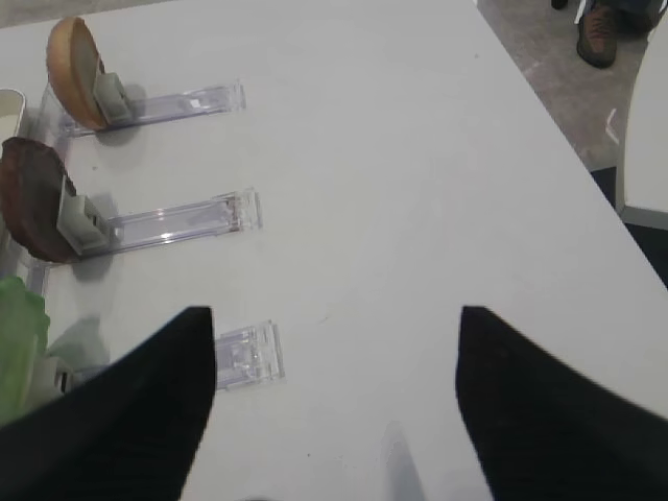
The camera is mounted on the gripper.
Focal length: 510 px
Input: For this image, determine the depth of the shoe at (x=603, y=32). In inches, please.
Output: 71.3
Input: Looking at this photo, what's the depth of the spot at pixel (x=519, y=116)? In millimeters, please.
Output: 469
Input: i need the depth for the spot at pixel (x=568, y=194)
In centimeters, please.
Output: 41.2
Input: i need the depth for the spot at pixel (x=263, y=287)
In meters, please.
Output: 0.371
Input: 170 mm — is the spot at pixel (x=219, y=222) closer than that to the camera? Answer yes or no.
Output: no
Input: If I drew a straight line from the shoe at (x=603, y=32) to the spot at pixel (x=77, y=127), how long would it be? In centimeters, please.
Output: 188.0
